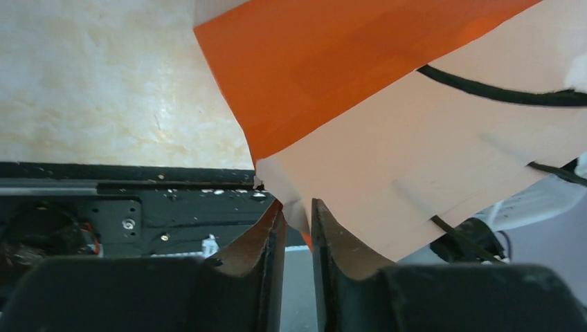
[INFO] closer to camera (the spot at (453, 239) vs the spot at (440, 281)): the spot at (440, 281)
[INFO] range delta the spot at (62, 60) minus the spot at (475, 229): -0.213 meters
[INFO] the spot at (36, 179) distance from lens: 0.334 meters
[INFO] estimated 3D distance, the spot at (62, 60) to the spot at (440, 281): 0.369 meters
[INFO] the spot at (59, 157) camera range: 0.328 meters
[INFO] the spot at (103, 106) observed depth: 0.318 meters
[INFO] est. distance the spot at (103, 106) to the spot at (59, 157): 0.079 meters
